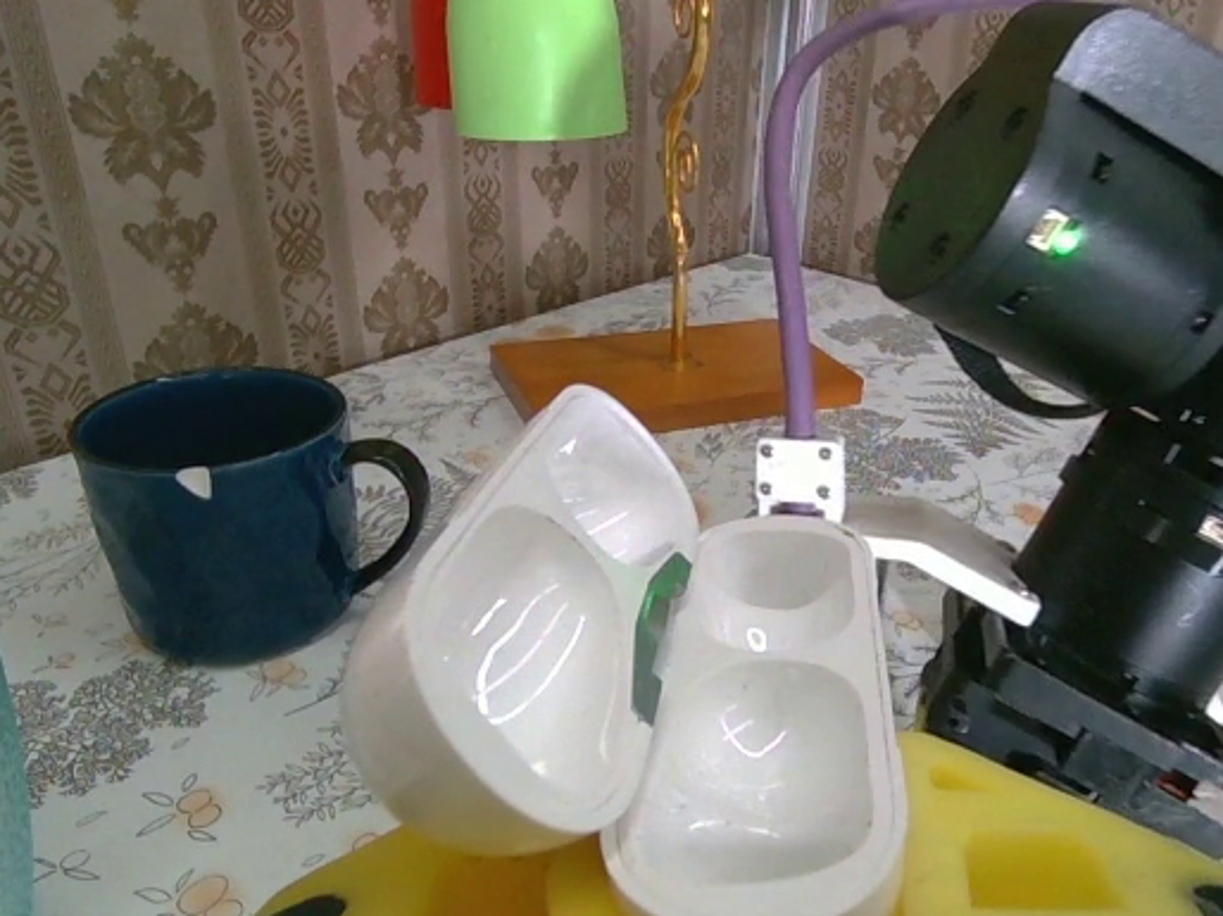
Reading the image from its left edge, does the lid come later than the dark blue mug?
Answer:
Yes.
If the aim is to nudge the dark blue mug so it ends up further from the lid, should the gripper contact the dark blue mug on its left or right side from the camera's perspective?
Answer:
Right.
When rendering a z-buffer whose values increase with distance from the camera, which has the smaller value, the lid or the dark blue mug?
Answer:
The lid.
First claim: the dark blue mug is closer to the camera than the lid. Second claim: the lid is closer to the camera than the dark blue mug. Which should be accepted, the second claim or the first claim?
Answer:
The second claim.
